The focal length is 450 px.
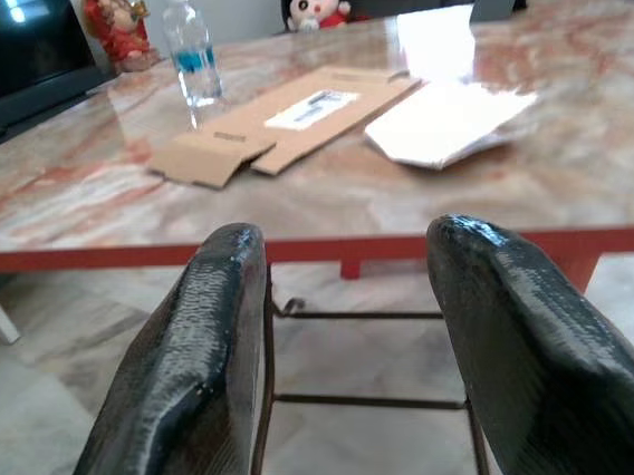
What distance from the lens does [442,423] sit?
3.108 feet

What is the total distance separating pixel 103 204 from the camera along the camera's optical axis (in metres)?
0.354

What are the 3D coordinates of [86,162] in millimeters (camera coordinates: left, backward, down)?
(236, -457, -77)

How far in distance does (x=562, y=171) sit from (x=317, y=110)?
231 millimetres

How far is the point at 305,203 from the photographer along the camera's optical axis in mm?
303

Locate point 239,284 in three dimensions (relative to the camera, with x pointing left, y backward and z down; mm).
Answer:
(12, -68, 7)

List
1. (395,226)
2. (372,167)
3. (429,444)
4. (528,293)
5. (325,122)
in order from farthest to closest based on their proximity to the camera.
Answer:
(429,444) > (325,122) > (372,167) > (395,226) > (528,293)

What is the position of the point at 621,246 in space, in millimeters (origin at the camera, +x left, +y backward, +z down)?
(-156, -237, 5)

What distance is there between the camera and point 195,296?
6.4cm

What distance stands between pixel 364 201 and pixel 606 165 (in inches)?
5.98

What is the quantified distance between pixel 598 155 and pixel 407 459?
0.768 m

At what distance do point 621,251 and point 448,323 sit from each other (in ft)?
0.634

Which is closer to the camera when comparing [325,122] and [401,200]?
[401,200]

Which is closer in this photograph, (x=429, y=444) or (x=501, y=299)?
(x=501, y=299)

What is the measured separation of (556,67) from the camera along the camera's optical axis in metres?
0.481

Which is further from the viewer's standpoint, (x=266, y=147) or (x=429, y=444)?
(x=429, y=444)

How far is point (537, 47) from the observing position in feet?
1.834

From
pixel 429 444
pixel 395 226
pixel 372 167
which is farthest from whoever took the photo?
pixel 429 444

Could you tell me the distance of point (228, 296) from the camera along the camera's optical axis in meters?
0.065

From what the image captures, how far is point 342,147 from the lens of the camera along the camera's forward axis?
37.6 cm

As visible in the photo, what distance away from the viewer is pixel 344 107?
44.5 centimetres

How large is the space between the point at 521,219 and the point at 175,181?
0.260 m

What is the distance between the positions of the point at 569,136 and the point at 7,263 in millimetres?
413
